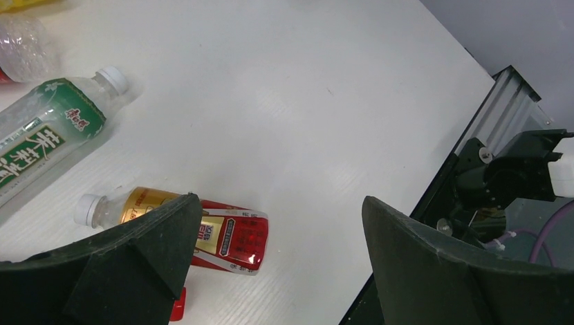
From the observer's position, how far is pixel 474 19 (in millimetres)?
565

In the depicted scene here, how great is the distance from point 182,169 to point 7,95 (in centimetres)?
19.6

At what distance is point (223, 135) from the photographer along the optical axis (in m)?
0.38

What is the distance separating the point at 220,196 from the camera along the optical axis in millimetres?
364

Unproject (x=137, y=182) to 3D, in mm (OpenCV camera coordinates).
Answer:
(-169, 23, 339)

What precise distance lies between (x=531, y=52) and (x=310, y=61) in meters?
0.44

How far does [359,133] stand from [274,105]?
13.5cm

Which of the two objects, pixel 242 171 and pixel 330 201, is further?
pixel 330 201

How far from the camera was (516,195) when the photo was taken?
0.39m

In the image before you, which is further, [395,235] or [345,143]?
[345,143]

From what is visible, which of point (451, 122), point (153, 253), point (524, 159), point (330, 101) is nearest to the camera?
point (153, 253)

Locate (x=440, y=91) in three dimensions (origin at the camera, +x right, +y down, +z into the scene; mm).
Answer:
(272, -125, 527)

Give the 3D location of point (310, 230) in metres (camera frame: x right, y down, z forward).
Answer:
(0.030, 0.088, 0.388)

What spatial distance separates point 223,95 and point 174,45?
0.09 metres

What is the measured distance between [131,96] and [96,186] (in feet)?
0.37

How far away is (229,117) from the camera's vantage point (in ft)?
1.29

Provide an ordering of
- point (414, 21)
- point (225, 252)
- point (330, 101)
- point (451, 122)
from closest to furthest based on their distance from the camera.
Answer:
point (225, 252) < point (330, 101) < point (451, 122) < point (414, 21)

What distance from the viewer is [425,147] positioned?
0.48 m

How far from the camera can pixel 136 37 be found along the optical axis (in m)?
0.38

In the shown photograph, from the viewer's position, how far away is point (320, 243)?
15.26 inches

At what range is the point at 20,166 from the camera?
267mm

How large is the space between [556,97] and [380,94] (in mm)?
400

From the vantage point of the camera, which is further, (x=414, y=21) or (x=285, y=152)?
(x=414, y=21)
